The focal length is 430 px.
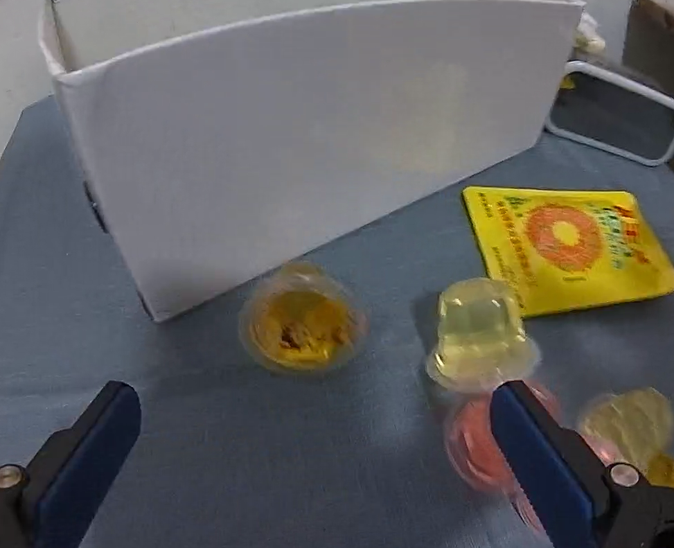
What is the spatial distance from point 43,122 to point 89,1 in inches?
4.77

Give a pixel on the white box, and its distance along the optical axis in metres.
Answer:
[312,142], 0.155 metres

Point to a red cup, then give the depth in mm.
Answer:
(471, 447), 152 mm

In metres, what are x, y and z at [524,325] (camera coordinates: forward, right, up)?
(0.193, 0.092, -0.026)

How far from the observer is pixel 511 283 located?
0.203m

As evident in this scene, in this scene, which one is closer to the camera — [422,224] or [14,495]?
[14,495]

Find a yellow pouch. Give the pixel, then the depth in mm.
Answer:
[568,242], 209 mm

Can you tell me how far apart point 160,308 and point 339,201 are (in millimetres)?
93

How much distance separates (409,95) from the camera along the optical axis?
0.167 metres

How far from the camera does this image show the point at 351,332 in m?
0.183

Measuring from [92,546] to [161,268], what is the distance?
0.376 feet

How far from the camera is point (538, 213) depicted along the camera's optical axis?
0.224 metres

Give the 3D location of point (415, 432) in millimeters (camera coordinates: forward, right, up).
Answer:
(159, 31, -63)

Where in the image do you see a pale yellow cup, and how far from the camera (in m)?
[478, 329], 0.164 m

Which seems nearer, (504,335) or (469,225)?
(504,335)

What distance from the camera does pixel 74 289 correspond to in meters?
0.184

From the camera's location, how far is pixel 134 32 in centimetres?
24.4

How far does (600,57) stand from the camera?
27.6cm

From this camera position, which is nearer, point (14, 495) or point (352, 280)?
point (14, 495)

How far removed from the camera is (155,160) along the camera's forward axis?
120mm

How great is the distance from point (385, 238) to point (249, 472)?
0.132 metres

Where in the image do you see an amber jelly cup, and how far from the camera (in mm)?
[304, 319], 173 mm
